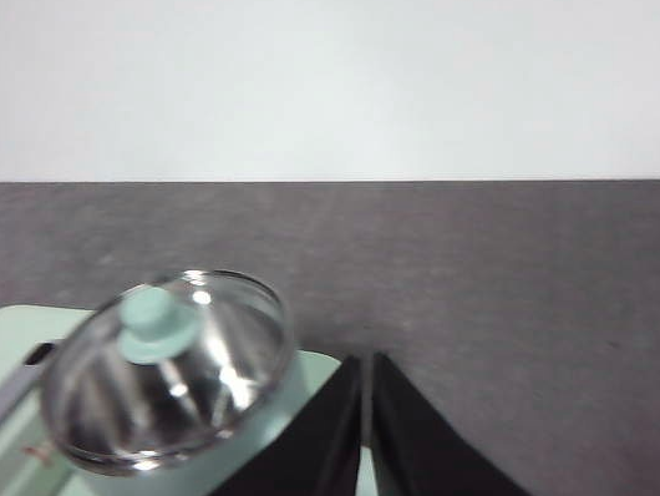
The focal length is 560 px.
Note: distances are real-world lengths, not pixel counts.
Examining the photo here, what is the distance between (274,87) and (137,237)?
0.274 metres

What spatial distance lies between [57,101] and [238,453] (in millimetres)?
745

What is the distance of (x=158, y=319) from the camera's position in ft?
1.094

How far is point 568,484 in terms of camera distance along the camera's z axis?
39.4 cm

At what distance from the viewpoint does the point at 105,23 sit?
0.777 meters

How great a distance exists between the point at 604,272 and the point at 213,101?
557 millimetres

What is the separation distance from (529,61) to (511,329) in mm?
329

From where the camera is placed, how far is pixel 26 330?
19.94 inches

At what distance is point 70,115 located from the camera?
88.7cm

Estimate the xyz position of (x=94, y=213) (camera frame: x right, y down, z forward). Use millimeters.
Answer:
(-347, -51, 854)

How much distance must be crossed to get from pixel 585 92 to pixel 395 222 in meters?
0.274

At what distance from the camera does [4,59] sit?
2.814 ft

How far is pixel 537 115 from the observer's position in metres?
0.682

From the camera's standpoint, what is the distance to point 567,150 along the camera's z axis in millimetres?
697

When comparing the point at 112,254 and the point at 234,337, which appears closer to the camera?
the point at 234,337

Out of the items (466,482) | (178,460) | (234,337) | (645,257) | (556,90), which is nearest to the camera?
(466,482)

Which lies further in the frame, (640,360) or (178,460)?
(640,360)

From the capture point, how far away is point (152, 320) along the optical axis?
0.332 metres

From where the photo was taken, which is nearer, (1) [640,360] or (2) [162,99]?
(1) [640,360]

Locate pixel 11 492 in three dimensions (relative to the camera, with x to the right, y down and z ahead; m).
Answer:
(-0.202, 0.156, 0.373)

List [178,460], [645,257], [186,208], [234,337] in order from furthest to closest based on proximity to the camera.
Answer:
[186,208] > [645,257] > [234,337] > [178,460]

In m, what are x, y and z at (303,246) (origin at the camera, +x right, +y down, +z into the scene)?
(-0.033, -0.002, 0.694)

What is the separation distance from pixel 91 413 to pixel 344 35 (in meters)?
0.518
